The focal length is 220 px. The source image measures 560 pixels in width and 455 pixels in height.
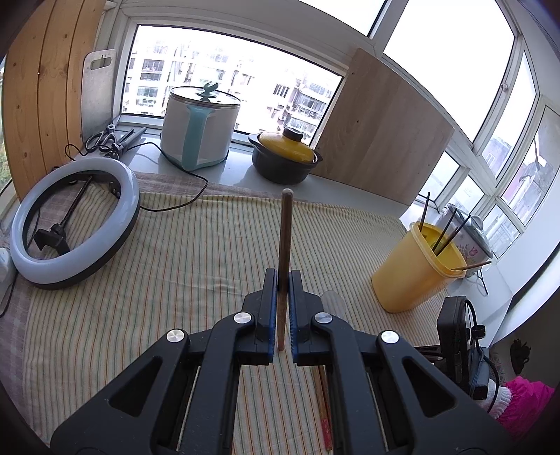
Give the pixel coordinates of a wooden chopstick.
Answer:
(284, 245)

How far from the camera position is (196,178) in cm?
40.8

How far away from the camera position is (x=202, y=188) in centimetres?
39.4

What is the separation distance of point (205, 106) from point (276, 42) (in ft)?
0.932

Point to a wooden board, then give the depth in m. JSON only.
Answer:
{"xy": [382, 140], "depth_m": 0.605}

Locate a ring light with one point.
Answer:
[74, 224]

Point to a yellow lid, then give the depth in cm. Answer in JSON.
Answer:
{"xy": [286, 146], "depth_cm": 47.0}

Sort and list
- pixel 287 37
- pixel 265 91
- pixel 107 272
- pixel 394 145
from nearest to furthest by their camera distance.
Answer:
pixel 107 272
pixel 287 37
pixel 265 91
pixel 394 145

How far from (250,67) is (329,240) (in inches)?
19.85

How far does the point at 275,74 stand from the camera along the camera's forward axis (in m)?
0.512

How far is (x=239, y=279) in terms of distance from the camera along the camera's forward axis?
28.1 centimetres

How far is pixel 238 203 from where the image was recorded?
39.6 cm

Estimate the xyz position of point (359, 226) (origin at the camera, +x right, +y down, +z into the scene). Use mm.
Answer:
(194, 12, 507)

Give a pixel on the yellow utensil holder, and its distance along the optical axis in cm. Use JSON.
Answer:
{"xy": [417, 265], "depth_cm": 27.4}

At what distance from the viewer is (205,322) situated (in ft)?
0.715

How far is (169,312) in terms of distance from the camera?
8.16 inches

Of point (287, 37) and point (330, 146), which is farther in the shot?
point (330, 146)

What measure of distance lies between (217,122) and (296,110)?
32.2 cm

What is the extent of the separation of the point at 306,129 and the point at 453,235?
0.528m

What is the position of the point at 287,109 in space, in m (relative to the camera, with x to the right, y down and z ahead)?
(0.023, -0.342, 0.596)

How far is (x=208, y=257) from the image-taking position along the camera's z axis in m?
0.286

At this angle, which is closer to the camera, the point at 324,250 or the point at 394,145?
the point at 324,250
